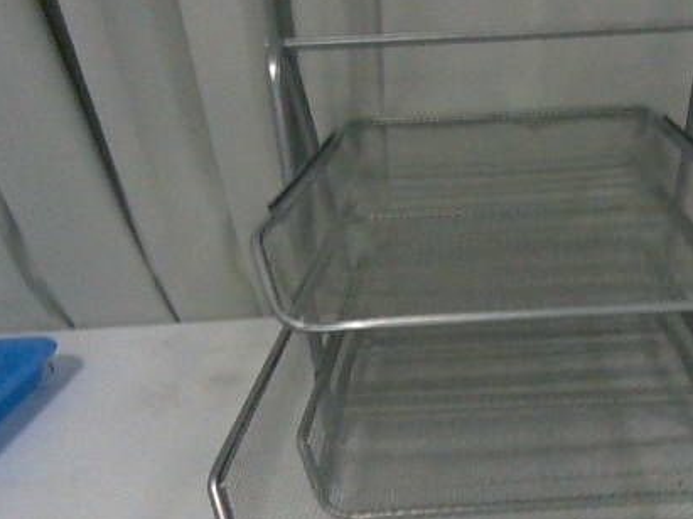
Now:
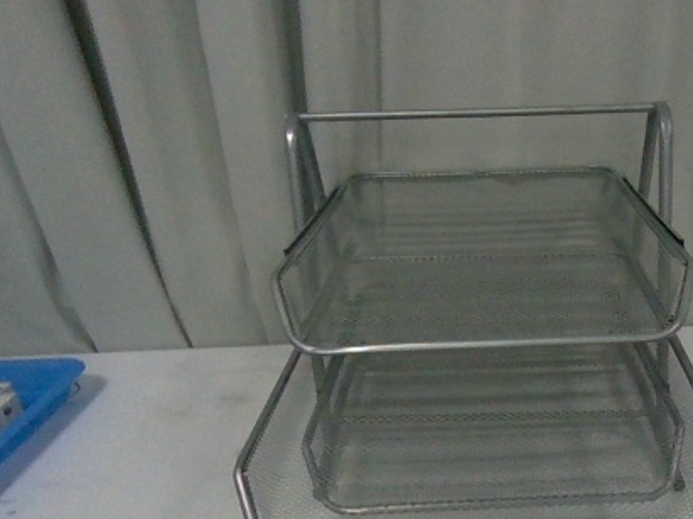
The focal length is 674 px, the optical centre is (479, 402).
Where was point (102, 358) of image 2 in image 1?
[78, 335]
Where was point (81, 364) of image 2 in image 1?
[53, 344]
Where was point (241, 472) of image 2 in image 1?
[218, 483]
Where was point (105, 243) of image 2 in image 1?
[73, 205]
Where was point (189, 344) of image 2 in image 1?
[175, 318]
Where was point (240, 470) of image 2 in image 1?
[216, 481]
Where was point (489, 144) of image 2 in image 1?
[507, 81]
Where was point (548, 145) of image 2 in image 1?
[575, 82]
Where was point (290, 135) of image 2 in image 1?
[273, 67]
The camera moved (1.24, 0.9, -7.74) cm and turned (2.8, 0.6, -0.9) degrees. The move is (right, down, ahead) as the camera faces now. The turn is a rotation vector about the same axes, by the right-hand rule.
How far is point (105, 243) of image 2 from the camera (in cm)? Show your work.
In image 1: (73, 205)
Lens distortion: small
Corrected for the turn = (73, 205) rotated by (-2.8, -0.6, 0.9) degrees = (72, 233)
Shift in x = 72 - 105 = -33 px
Pixels from centre = 72 - 479 = -407 px
Depth = (focal length · move right - pixels from centre · move ahead) / shift = (674 · 1.24 - (-407) · (-7.74)) / (-33) = (835.76 - 3150.18) / (-33) = -2314.42 / (-33) = 70.1 cm
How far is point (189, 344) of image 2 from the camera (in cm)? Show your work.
In image 1: (175, 318)
Lens distortion: small
Corrected for the turn = (175, 318) rotated by (-2.8, -0.6, 0.9) degrees = (169, 346)
Shift in x = 169 - 189 = -20 px
Pixels from centre = 169 - 479 = -310 px
Depth = (focal length · move right - pixels from centre · move ahead) / shift = (674 · 1.24 - (-310) · (-7.74)) / (-20) = (835.76 - 2399.4) / (-20) = -1563.64 / (-20) = 78.2 cm
